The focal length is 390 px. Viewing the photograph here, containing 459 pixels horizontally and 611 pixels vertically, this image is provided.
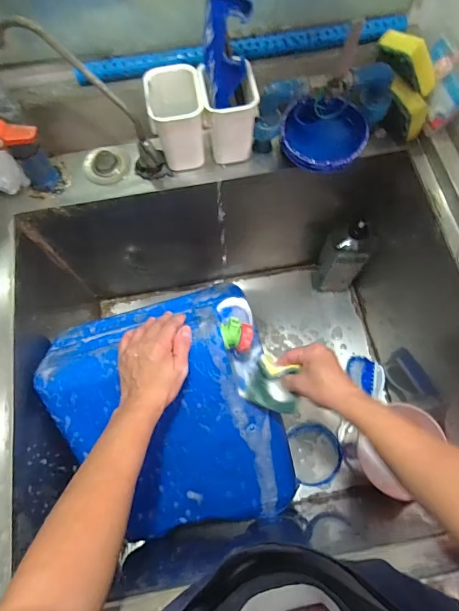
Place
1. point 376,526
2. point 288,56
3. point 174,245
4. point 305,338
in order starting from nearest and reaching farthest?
1. point 288,56
2. point 376,526
3. point 305,338
4. point 174,245

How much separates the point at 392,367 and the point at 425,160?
1.450 feet

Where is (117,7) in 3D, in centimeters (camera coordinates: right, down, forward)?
(-14.8, -39.4, 50.8)

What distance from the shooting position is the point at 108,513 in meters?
0.35

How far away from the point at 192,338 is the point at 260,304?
422 millimetres

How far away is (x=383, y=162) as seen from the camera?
0.66m

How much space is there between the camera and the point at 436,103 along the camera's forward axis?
560 mm

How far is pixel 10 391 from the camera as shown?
0.49 m

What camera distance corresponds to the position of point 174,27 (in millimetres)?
537

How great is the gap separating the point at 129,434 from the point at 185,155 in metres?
0.40

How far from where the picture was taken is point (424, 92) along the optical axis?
0.55 metres

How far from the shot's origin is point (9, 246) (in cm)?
56.2

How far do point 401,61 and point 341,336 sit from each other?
55.1 cm

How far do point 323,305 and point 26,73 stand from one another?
717mm

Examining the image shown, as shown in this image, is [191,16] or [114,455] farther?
[191,16]

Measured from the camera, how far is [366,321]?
0.90 meters

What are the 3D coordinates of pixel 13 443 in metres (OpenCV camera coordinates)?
(-0.262, 0.168, 0.468)

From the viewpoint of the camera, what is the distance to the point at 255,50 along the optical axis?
22.20 inches

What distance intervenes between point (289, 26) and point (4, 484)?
72.3 cm

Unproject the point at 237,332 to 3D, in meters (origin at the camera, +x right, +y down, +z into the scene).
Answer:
(0.011, 0.037, 0.535)

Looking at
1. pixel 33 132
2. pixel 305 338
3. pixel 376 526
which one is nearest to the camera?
pixel 33 132

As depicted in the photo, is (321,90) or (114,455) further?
(321,90)

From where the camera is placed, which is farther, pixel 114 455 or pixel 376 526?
pixel 376 526
